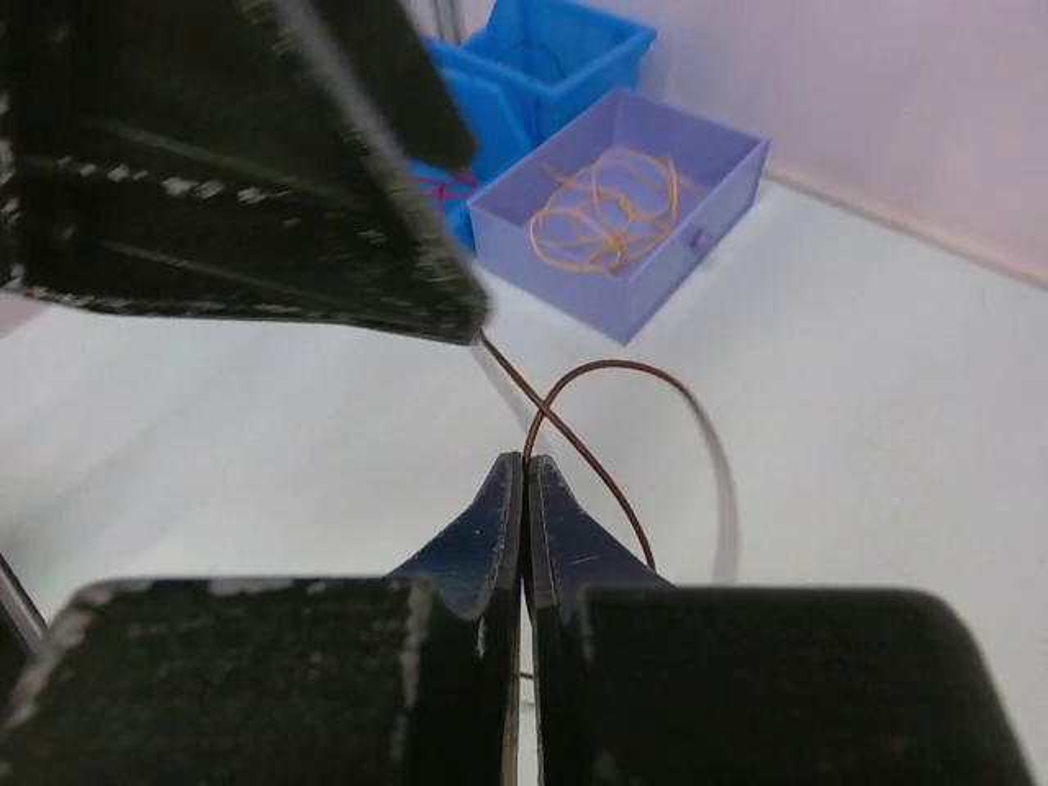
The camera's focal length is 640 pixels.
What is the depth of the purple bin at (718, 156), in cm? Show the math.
Actual size ≈ 18.2 cm
Opposite edges: (553, 138), (695, 265)
Size in pixels = sqrt((695 - 553)^2 + (265 - 138)^2) = 191 px
Distance from the camera = focal length * actual size / size in pixels = 640 * 18.2 / 191 = 61.0 cm
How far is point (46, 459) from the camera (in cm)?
51.2
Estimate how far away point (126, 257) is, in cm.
11.1
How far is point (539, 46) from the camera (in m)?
0.725
